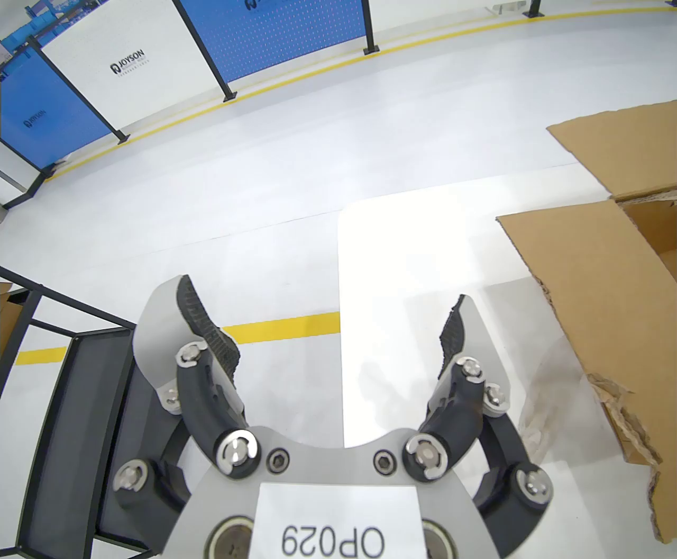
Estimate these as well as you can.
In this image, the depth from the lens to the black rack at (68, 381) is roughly 0.86 metres.
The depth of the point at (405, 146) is 1.47 metres.
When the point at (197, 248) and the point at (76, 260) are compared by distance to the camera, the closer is the point at (197, 248).
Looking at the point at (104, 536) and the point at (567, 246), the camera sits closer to the point at (567, 246).
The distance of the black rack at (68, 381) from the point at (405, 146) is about 1.94 metres.
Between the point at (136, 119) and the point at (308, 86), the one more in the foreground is the point at (308, 86).
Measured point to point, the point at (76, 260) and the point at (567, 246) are 2.61 metres apart.
